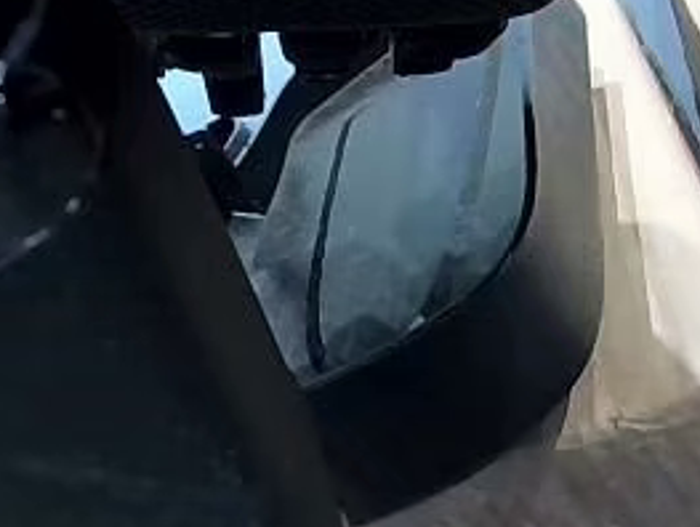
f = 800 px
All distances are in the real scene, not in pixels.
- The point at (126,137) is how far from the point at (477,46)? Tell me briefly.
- I get 0.059 m.
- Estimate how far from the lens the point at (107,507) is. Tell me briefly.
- 0.073 m.
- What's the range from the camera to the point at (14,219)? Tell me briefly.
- The camera is 0.059 m from the point at (14,219).
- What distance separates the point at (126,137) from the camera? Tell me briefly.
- Maybe 0.064 m.
